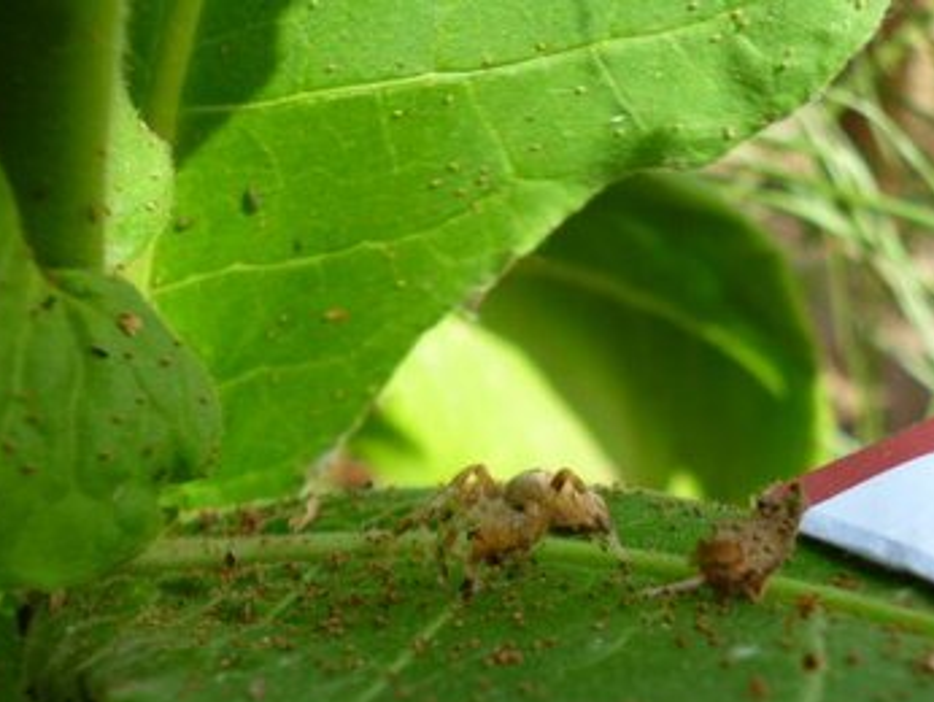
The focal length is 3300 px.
| length of the spider at (508, 517) | 1.7 cm |
| estimated depth of the spider at (508, 517) | 26.9 cm |
